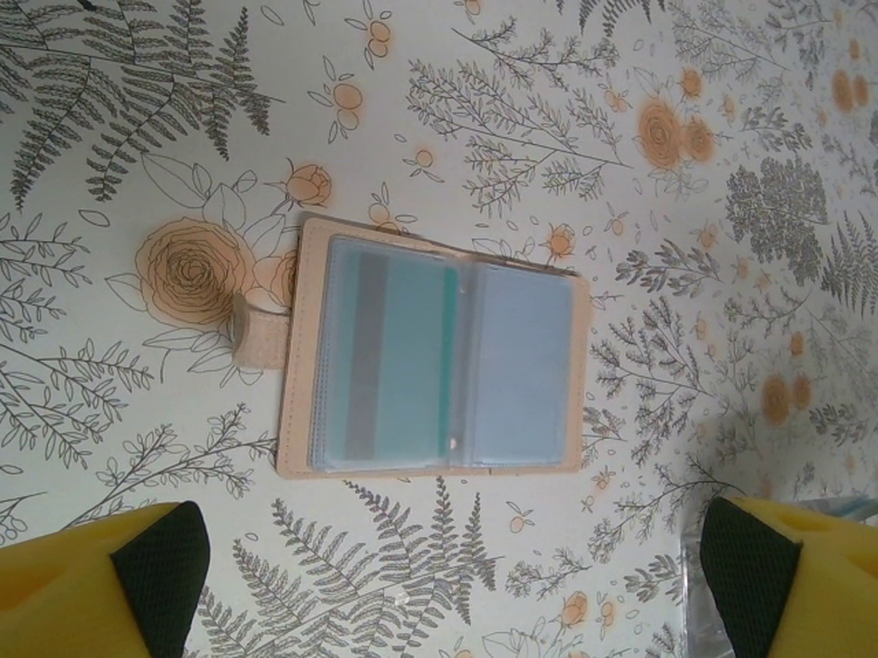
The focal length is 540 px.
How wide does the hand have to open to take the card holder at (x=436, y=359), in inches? ~4.1 inches.
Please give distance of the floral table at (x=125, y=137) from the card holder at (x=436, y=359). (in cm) ~14.6 centimeters.
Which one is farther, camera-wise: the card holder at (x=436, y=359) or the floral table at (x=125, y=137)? The card holder.
